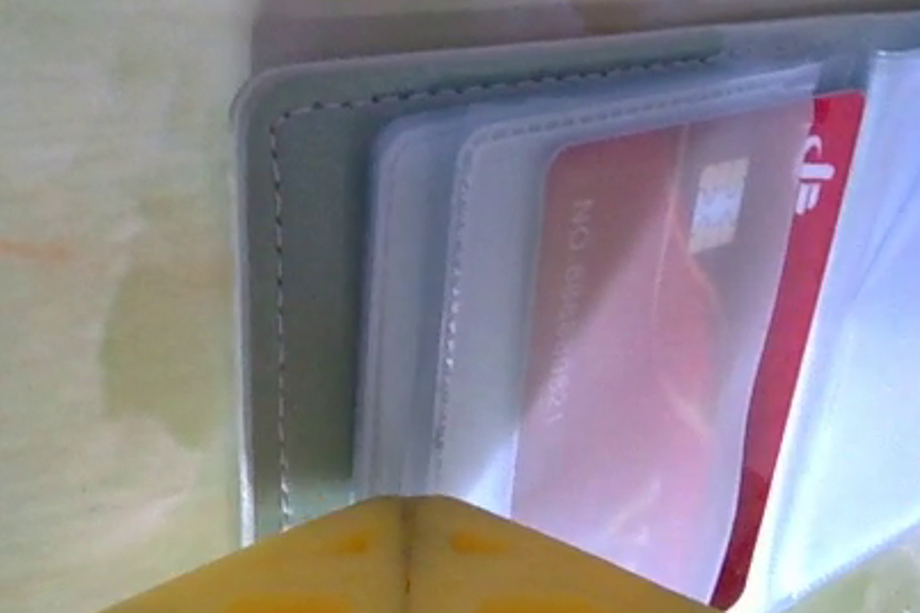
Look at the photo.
Question: In the wrist camera image, what side-to-side and up-down translation aligns the tool tip with the card holder near (266, 300)? [cm] Tell me briefly.
Answer: Move the gripper 1.3 cm to the left and 2.4 cm up.

